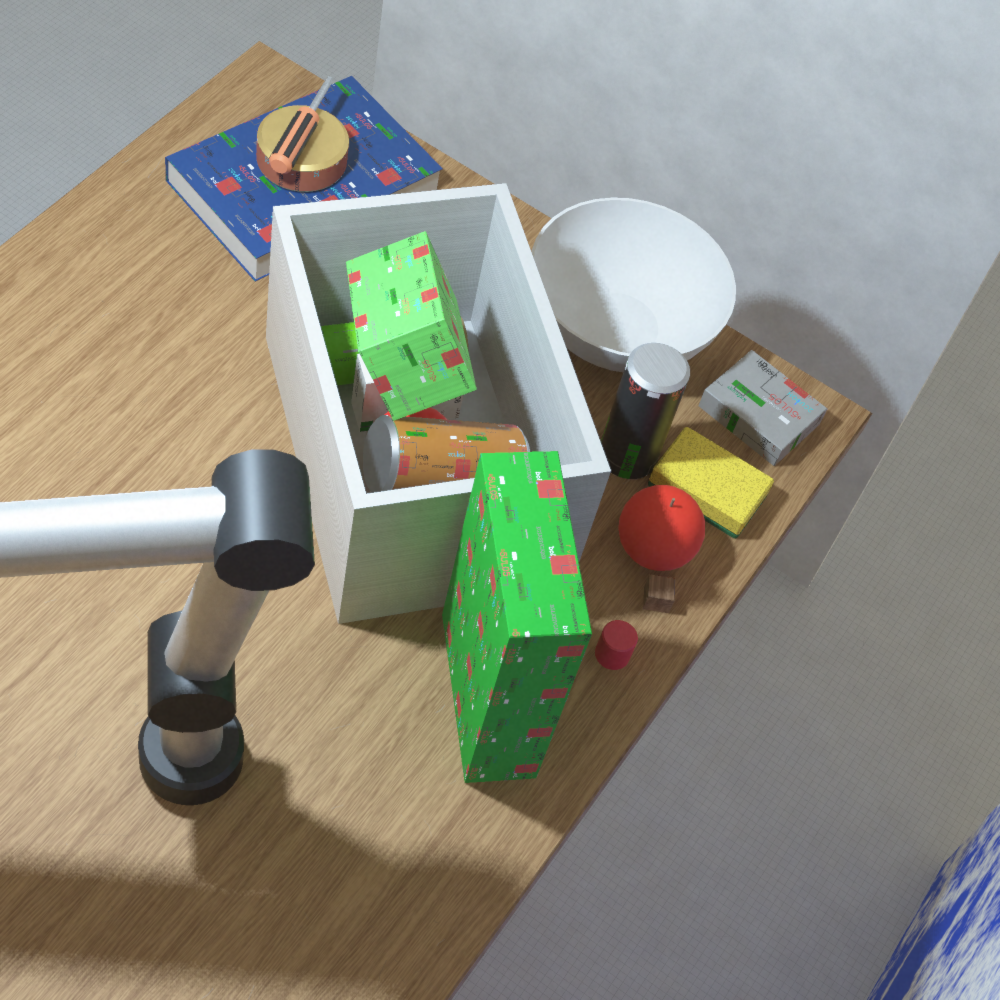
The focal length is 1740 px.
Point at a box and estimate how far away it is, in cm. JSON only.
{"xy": [409, 326], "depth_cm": 131.0}
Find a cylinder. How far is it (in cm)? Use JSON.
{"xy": [616, 644], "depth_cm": 139.7}
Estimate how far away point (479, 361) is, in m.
1.577
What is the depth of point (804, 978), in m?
1.961
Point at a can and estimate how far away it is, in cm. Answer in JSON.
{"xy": [314, 158], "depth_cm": 159.8}
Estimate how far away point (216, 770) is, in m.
1.285
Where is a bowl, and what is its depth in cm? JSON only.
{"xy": [632, 280], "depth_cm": 165.1}
